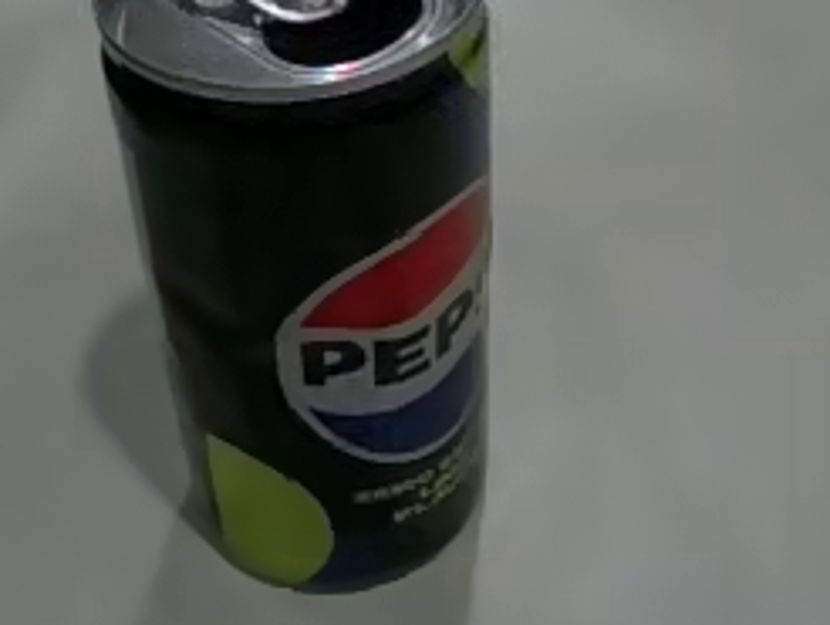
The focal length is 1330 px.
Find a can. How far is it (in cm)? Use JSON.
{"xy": [301, 231], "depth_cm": 16.6}
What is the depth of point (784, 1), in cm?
35.8
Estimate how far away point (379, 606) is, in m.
0.212
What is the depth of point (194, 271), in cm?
17.4
